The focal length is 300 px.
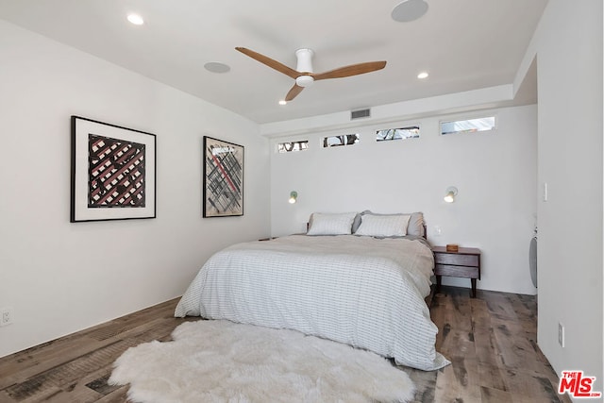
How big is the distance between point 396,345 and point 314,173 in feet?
10.8

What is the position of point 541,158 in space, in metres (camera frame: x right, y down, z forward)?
(1.70, -0.31, 2.17)

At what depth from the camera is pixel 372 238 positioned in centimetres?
373

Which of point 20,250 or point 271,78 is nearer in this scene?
point 20,250

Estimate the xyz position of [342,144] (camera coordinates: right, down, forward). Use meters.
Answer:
(0.63, -0.89, 4.81)

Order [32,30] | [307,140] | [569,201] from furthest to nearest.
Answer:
[307,140], [32,30], [569,201]

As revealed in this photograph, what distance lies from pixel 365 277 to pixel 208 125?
2989 mm

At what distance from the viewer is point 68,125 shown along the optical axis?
2.63 metres

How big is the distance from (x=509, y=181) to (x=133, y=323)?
175 inches

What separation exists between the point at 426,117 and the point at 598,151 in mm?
3034

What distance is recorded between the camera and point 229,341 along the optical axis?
7.68 ft

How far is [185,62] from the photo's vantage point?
2.95 metres

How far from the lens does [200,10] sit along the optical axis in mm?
2168

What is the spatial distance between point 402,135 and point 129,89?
3456mm

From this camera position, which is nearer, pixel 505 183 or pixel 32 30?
pixel 32 30

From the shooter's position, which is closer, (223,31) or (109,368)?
(109,368)

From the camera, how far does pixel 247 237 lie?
15.8 feet

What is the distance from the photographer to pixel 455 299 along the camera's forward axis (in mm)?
3471

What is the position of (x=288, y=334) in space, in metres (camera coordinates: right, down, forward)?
(-0.11, 1.07, 2.44)

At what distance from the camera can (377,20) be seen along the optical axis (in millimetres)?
2285

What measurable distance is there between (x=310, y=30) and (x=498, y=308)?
3.24m

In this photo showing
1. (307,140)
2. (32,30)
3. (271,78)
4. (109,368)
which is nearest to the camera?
(109,368)

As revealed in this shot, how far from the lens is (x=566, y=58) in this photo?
1.70 meters
